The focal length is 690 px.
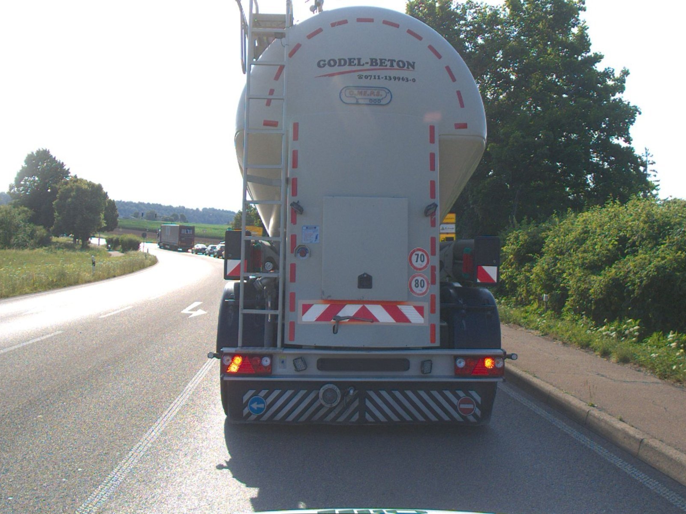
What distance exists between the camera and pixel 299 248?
600cm

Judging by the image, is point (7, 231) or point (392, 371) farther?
point (7, 231)

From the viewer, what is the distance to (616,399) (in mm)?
7002

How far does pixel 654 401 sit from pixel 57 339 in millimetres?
9302

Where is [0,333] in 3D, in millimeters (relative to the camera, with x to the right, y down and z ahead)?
(-6054, 1298, 12179)

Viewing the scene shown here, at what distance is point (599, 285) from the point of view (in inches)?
467

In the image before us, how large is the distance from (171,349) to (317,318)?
5.66m

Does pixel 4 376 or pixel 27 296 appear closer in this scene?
pixel 4 376

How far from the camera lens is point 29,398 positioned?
7130 millimetres

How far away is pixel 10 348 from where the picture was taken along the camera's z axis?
1059 cm

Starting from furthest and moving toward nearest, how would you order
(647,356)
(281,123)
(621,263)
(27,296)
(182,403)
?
1. (27,296)
2. (621,263)
3. (647,356)
4. (182,403)
5. (281,123)

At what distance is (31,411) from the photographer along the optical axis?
6546 mm

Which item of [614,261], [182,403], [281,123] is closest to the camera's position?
[281,123]

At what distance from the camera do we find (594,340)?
36.2 ft

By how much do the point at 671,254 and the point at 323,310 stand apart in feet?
21.6

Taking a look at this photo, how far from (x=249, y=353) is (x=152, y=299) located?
54.0 feet

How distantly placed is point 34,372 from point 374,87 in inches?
217

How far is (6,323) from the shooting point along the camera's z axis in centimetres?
1390

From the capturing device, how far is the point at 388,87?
614 centimetres

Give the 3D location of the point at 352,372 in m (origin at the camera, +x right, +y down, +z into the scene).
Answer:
(0.08, 0.93, 5.86)

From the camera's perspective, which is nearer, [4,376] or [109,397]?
[109,397]

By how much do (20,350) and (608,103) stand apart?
22400mm

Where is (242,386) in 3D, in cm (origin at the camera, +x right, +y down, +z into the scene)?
(-85, 103, 580)
